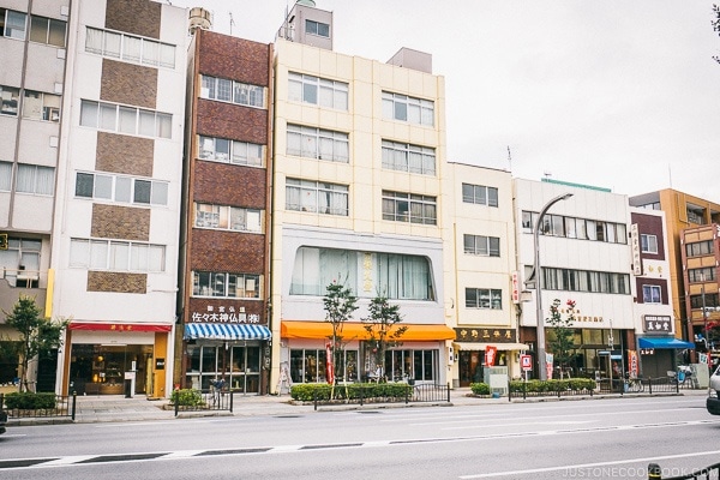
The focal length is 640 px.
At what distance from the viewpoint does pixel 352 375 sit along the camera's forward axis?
122 feet

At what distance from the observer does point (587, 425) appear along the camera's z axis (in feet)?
60.1

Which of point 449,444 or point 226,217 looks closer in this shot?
point 449,444

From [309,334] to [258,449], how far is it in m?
21.0

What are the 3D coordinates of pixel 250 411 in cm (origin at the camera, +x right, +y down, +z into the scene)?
(-433, 675, 2508)

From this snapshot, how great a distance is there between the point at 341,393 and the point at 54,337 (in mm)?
11962

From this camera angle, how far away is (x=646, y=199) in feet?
209

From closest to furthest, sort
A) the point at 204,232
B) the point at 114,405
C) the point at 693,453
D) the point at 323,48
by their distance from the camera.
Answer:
the point at 693,453
the point at 114,405
the point at 204,232
the point at 323,48

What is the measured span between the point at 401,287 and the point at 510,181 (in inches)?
460

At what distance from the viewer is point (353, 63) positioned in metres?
40.4

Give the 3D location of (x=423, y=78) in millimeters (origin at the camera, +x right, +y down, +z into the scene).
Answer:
(4271, -10941, 43094)

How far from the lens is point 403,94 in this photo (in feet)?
138

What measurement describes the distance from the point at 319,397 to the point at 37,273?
1480 centimetres

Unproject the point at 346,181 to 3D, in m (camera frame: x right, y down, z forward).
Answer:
(-0.85, -3.57, 38.97)

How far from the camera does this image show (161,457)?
40.8 ft

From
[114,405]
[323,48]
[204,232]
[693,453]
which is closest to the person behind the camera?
[693,453]

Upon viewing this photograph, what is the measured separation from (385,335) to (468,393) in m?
5.80

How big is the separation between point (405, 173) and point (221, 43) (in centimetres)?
1369

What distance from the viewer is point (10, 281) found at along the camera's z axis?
1166 inches

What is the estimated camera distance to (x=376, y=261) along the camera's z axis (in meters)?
39.4

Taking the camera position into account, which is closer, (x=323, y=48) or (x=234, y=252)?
(x=234, y=252)

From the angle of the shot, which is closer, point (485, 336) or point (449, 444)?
point (449, 444)

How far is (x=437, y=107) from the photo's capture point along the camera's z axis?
43188mm
